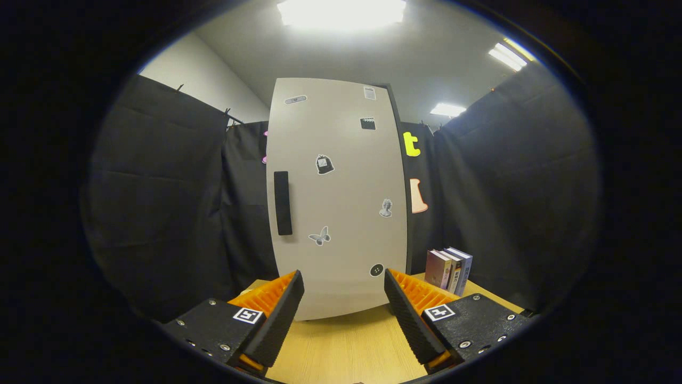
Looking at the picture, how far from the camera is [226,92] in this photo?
125.3cm

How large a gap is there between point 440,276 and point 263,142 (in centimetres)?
145.1

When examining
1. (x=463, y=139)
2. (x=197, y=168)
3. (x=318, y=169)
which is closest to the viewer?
(x=318, y=169)

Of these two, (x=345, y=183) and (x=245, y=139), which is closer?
(x=345, y=183)

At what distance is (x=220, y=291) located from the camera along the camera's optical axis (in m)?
0.678

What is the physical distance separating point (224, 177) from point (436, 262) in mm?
1351

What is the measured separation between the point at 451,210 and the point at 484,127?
779mm

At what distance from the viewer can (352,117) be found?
1.242 ft

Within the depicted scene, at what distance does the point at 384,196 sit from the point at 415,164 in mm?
1306

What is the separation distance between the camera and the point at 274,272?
0.896m

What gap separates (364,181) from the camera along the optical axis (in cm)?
38.1

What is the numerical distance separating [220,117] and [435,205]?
6.666ft

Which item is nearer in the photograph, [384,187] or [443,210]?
[384,187]

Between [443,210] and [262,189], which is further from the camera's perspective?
[443,210]

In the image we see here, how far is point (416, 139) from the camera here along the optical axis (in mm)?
1601

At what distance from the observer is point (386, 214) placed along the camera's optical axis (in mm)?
397

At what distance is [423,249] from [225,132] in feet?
6.439

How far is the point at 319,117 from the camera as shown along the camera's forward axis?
0.350 m

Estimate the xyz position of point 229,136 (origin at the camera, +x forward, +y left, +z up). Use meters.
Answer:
(1.076, 0.916, 0.564)

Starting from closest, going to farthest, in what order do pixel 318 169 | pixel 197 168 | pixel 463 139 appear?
pixel 318 169, pixel 197 168, pixel 463 139

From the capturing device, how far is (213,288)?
644 mm

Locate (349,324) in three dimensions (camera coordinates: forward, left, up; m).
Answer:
(0.447, -0.014, -0.488)

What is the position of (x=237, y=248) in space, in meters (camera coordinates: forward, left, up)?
(0.886, 0.662, -0.351)
